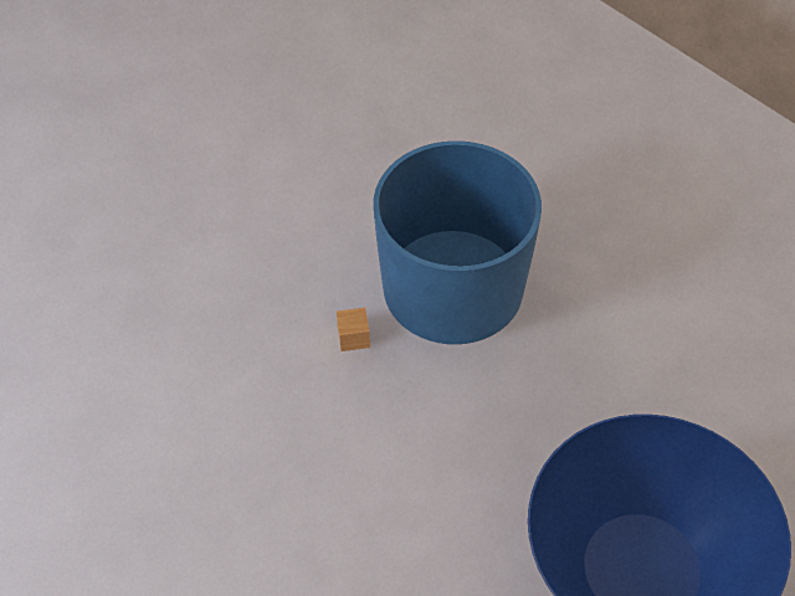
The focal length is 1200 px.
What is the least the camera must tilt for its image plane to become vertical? 55°
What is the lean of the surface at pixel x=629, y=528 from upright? 90°
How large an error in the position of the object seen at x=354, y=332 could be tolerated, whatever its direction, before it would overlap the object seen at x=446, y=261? 1.8 centimetres
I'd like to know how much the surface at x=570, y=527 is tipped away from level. 51°
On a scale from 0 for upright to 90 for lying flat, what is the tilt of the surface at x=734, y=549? 38°
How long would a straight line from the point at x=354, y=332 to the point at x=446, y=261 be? 9.8 centimetres
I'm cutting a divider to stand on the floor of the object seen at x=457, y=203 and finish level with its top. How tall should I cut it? 8.8 centimetres
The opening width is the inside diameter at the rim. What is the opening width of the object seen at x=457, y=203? 10.3 centimetres
